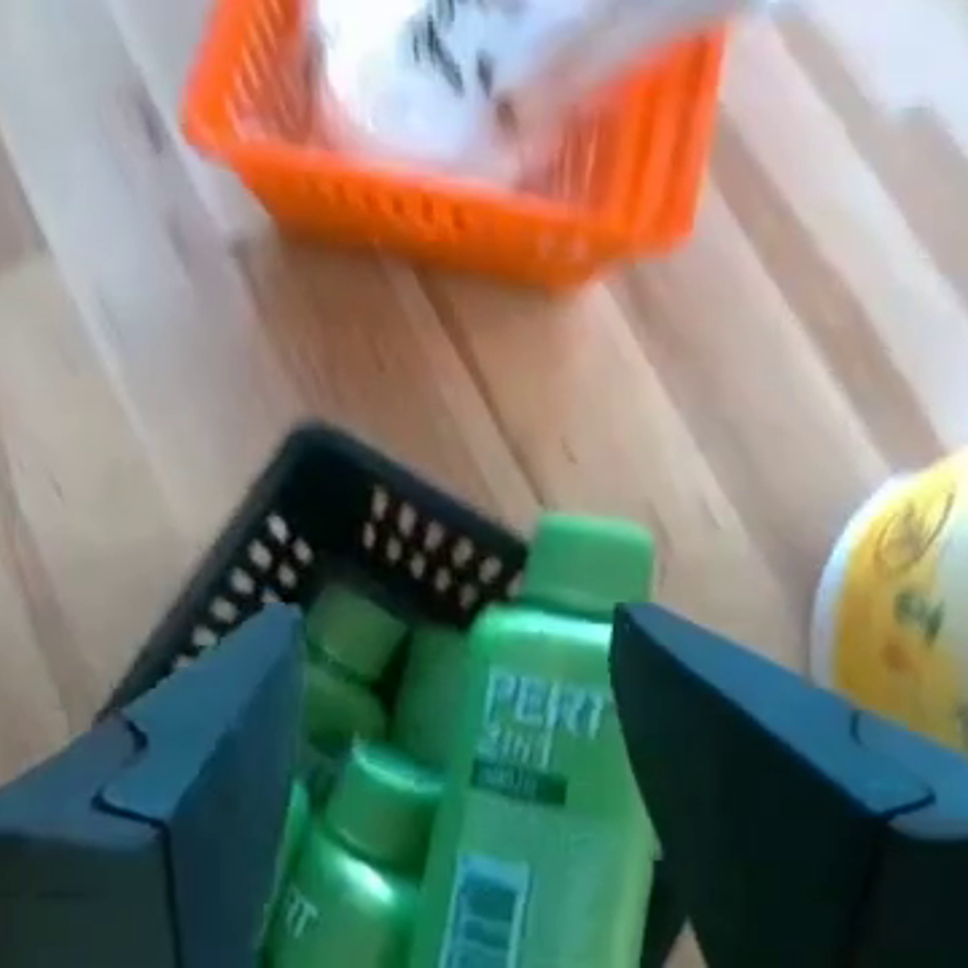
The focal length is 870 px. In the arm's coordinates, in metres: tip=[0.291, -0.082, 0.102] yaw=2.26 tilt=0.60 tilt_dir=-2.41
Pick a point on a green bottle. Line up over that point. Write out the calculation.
Green bottle: pixel (536, 754)
Spot straight below the gripper: (455, 648)
Gap right in the image: about 0.012 m
Gap up in the image: about -0.018 m
Image right, in the arm's axes = (cos(yaw), sin(yaw)) = (cos(2.26), sin(2.26)) = (-0.636, 0.772)
Image up, in the arm's axes = (-sin(yaw), cos(yaw)) = (-0.772, -0.636)
Move = gap right * image right + gap up * image up = 0.012 * (-0.636, 0.772) + (-0.018) * (-0.772, -0.636) = (0.006, 0.021) m
New position = tip + move = (0.291, -0.082) + (0.006, 0.021) = (0.297, -0.061) m
Distance to move = sqrt(0.006^2 + 0.021^2) = 0.022 m
Lined up before moving (within 0.02 m)? 0.022 >= 0.02, so no
